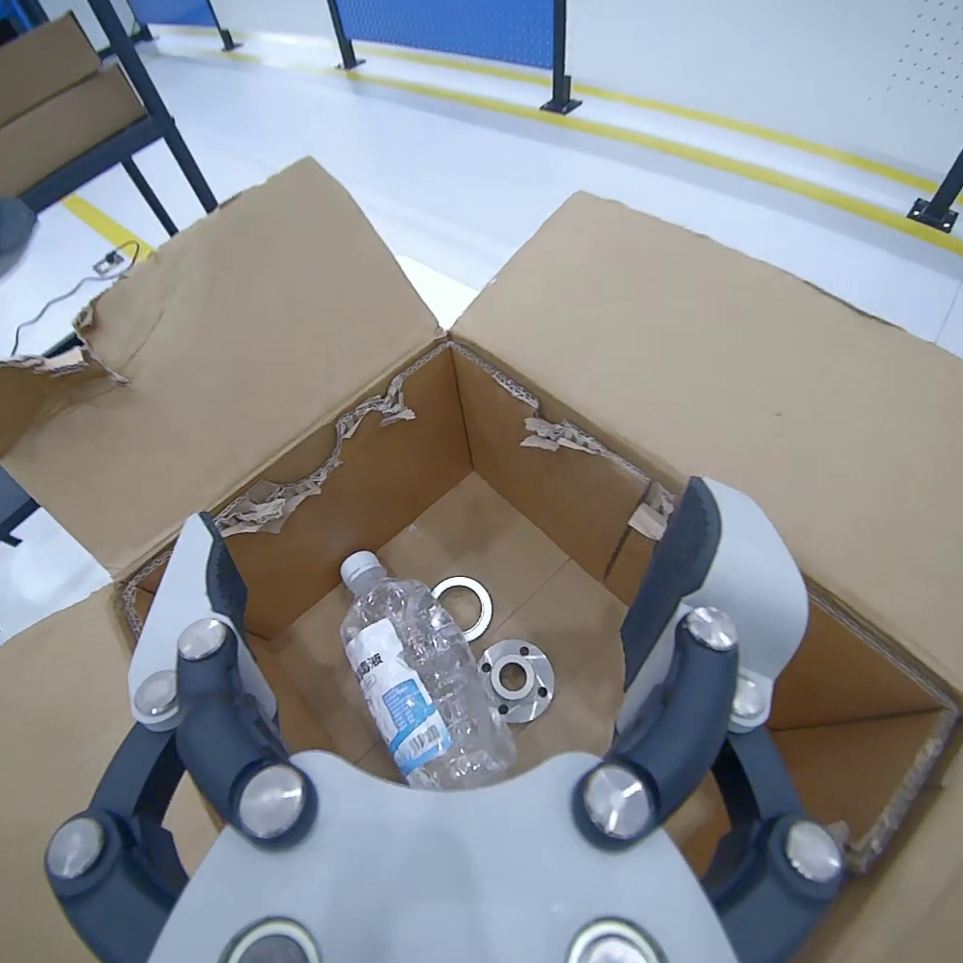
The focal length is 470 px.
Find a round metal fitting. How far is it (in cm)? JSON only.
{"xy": [516, 663], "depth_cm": 33.0}
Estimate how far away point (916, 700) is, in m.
0.173
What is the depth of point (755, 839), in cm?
6.8
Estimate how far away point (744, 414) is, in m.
0.217
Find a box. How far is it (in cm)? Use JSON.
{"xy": [264, 374], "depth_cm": 25.0}
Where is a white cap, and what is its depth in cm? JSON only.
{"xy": [362, 561], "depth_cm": 35.0}
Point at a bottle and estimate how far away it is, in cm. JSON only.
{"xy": [444, 730], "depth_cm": 27.0}
